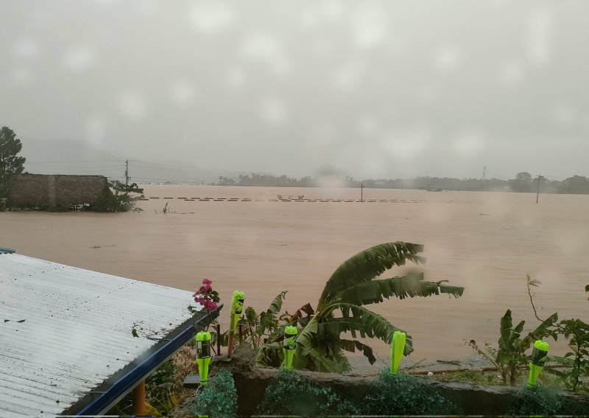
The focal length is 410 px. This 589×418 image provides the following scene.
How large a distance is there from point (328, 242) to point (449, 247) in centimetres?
548

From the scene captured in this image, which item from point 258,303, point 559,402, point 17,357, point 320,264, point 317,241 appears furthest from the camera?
point 317,241

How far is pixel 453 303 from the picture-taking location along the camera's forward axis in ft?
32.3

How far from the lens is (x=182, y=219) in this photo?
92.0ft

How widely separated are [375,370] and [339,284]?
1.69 meters

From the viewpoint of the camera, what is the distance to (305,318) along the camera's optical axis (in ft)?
15.3

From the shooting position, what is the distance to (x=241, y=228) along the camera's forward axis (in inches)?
937

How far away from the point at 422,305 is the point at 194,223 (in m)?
19.0

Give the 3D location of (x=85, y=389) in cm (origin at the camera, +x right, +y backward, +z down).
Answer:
(-133, -263, 115)

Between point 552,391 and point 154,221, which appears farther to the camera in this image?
point 154,221

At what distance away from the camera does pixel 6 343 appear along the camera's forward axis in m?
3.16

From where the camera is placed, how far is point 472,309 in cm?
929

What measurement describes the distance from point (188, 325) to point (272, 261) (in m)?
10.2

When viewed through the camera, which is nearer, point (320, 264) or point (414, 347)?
point (414, 347)

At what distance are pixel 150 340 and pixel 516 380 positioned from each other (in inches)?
123

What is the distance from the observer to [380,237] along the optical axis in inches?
840

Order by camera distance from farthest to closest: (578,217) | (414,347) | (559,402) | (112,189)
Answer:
(578,217)
(112,189)
(414,347)
(559,402)

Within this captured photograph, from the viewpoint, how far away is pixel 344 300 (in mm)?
4465

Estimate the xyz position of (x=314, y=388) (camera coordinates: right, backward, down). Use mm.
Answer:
(109, -2242, 971)

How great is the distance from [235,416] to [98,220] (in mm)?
25196

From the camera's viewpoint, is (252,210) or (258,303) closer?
(258,303)

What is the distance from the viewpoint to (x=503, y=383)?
132 inches

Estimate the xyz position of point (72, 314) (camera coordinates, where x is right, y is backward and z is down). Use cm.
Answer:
(-211, -393, 100)
